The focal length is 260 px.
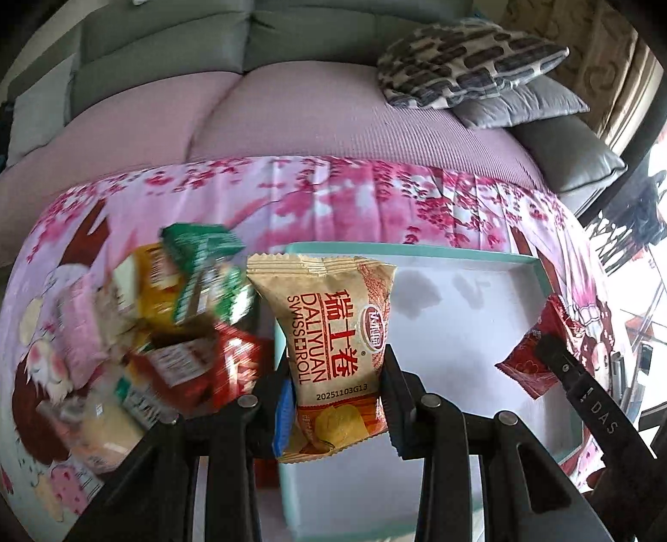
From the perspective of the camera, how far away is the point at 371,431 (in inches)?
3.80

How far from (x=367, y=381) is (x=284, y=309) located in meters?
0.043

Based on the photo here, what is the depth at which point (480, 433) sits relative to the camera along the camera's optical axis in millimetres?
62

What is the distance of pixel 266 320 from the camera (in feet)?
0.690

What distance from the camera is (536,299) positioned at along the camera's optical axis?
9.61 inches

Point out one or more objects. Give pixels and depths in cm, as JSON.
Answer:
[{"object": "pink cartoon-print cloth", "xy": [336, 196], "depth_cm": 29.4}, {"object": "red packet", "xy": [538, 358], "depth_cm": 14.0}, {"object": "tan Swiss roll packet", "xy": [334, 345], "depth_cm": 9.3}, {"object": "shallow white tray", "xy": [486, 333], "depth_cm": 22.2}]

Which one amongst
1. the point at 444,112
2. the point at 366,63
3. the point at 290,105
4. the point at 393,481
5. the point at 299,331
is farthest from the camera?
the point at 366,63

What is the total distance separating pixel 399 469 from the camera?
0.506 feet

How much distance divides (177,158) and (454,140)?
490 mm

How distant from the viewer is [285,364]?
9.9 centimetres

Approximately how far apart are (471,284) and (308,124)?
1.094 ft

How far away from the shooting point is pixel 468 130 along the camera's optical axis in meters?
0.430

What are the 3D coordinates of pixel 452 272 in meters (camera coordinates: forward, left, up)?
(0.254, -0.124, 0.000)

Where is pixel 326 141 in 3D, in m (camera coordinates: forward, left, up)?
(0.360, 0.010, 0.194)

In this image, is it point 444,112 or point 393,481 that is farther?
point 444,112

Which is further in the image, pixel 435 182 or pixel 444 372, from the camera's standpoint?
pixel 435 182

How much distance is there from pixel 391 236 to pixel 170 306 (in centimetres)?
21.7

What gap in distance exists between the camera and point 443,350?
20.9cm
